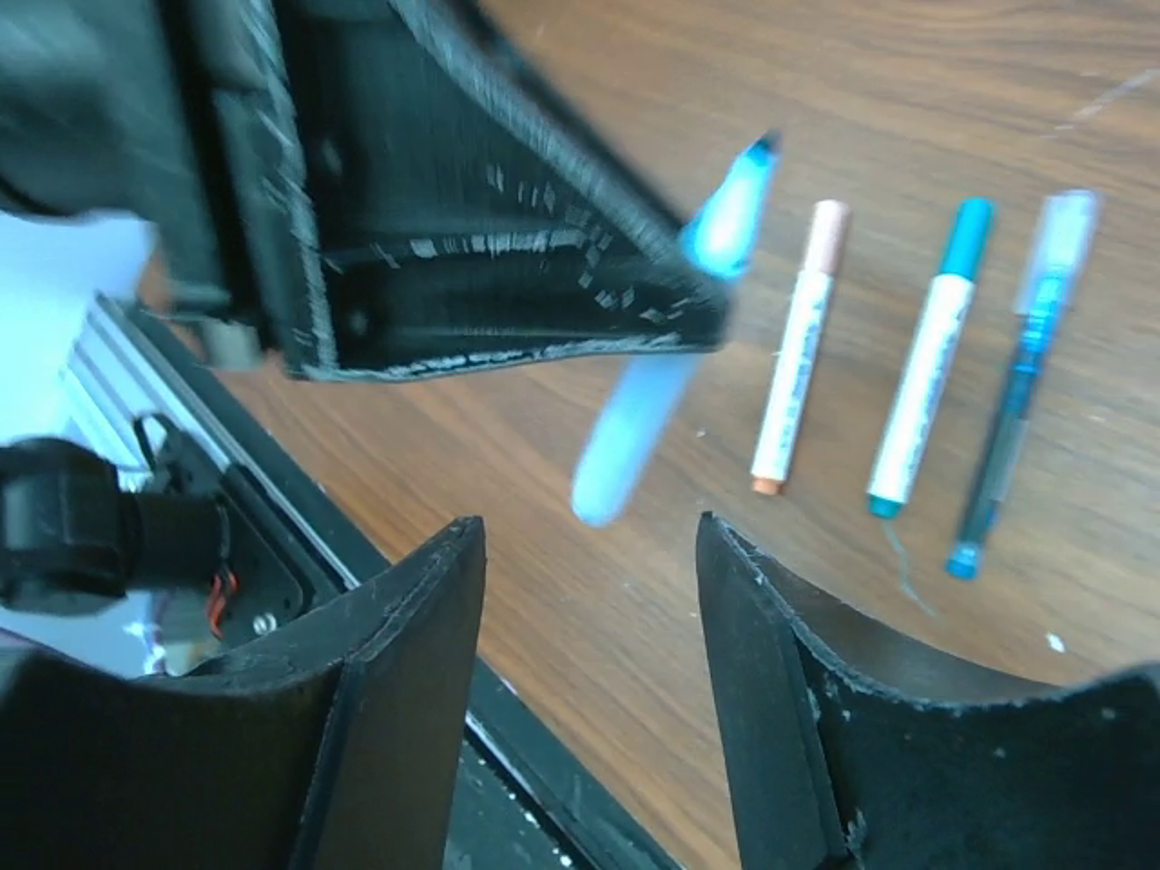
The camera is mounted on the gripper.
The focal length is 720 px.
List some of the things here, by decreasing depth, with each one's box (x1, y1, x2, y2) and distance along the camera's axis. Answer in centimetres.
- white teal marker: [866, 198, 995, 518]; 26.0 cm
- blue transparent pen: [946, 190, 1100, 580]; 24.7 cm

